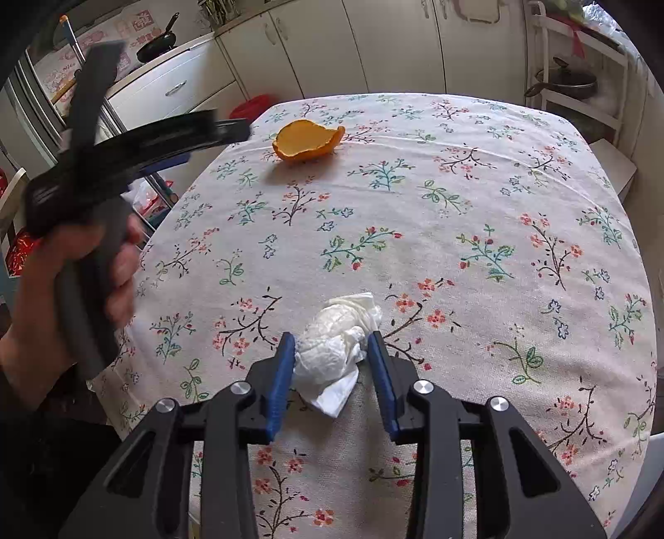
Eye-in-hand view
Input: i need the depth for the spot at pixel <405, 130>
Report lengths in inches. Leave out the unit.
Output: 9.1
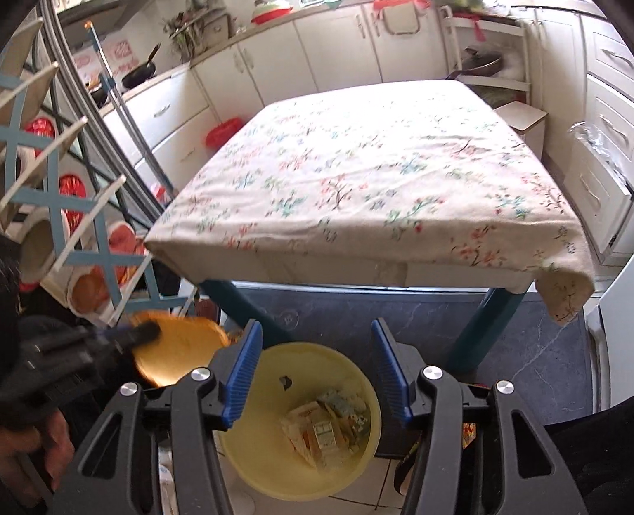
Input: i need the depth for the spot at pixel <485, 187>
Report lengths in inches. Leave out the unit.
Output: 6.9
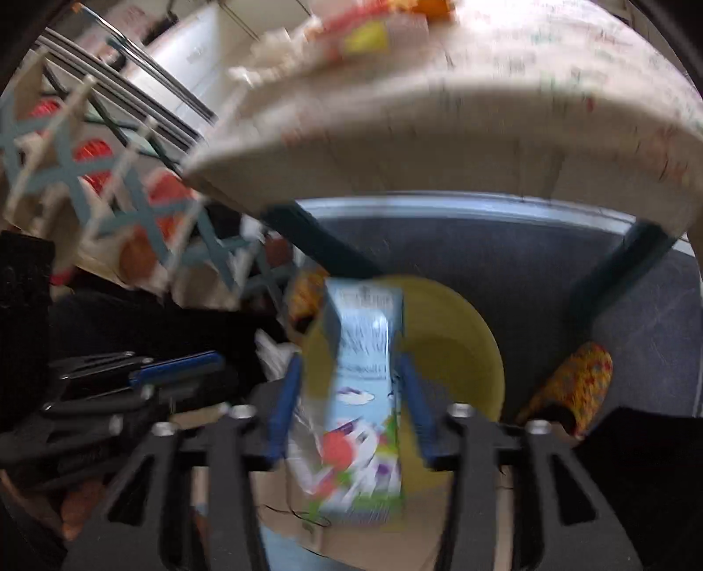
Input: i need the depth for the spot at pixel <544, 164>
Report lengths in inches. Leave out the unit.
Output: 4.1
